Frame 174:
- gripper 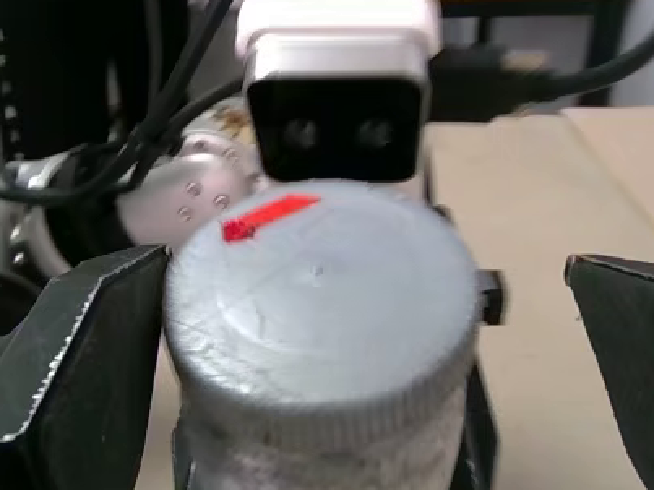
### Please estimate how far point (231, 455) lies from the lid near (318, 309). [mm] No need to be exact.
22

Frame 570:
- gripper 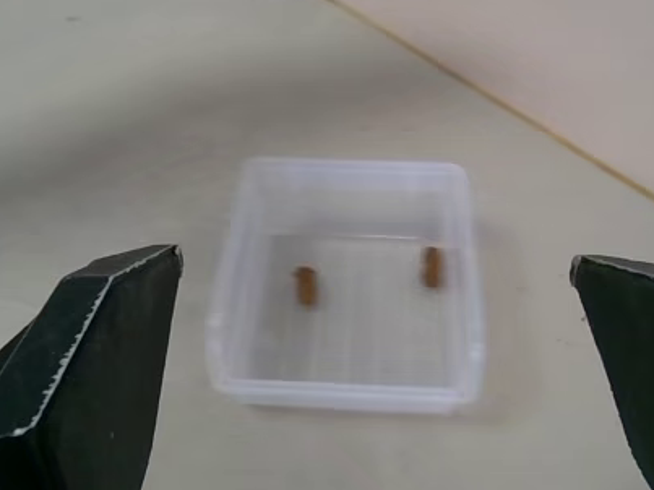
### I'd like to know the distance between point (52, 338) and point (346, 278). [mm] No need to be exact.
238

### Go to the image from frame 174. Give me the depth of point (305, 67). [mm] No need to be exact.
139

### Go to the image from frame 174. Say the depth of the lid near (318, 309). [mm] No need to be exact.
87

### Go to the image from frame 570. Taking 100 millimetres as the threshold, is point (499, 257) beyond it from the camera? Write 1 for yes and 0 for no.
1

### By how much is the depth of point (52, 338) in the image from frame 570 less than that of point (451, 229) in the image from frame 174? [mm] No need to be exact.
33

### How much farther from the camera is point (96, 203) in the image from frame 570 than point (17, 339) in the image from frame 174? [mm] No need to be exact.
264

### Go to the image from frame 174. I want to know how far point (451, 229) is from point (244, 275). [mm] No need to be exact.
33

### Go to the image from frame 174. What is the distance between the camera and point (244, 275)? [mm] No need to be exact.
93

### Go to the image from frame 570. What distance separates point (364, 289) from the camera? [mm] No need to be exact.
298

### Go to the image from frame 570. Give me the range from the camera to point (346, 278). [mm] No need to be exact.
302

